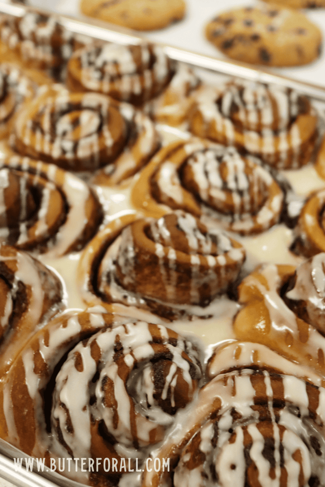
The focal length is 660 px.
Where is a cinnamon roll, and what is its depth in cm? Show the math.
Position in the image: (159, 265)
Opposite edges: (79, 268), (242, 262)
Size in pixels = √((242 - 79)² + (268 - 262)²) = 163 px
Real size ≈ 9.3 cm
Depth = focal length × real size / size in pixels = 660 × 9.3 / 163 = 37.7 cm
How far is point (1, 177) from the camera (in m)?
0.388
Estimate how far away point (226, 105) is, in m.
0.459
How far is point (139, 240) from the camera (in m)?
0.367
